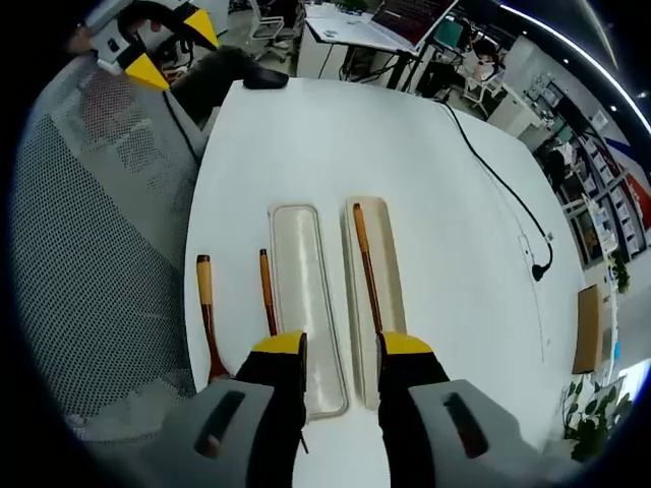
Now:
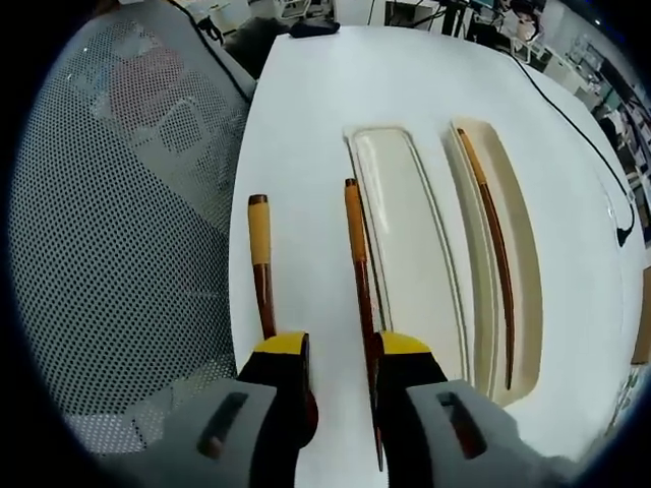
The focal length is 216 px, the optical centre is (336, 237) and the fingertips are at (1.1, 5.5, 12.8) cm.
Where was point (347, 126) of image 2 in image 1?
[271, 203]
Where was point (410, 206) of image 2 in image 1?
[305, 272]
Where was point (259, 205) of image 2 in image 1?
[204, 263]
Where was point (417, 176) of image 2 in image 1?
[315, 249]
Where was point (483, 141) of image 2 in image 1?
[376, 212]
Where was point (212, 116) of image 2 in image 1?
[164, 160]
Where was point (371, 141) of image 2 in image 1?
[285, 218]
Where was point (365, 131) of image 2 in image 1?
[283, 208]
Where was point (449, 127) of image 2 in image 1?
[346, 205]
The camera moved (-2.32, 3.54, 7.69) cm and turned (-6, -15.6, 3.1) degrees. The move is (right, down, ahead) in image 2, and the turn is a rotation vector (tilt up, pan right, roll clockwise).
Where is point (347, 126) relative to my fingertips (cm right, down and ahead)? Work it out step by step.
Same point in image 1: (271, 203)
Lens distortion: too large to triangulate
Depth by eye ~ 17.8 cm
Right of the camera ~ 1.0 cm
Down from the camera ~ -10.2 cm
From the fingertips = (right, down, depth) - fingertips = (1.0, -10.2, 17.8) - (1.1, 5.5, 12.8) = (-0.1, -15.7, 5.0) cm
Between the fingers? no
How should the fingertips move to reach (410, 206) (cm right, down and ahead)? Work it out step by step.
Same point in image 1: (305, 272)
Lens distortion: too large to triangulate
Depth by eye ~ 14.9 cm
Right of the camera ~ 5.4 cm
Down from the camera ~ -2.3 cm
From the fingertips = (right, down, depth) - fingertips = (5.4, -2.3, 14.9) - (1.1, 5.5, 12.8) = (4.3, -7.8, 2.1) cm
Between the fingers? no
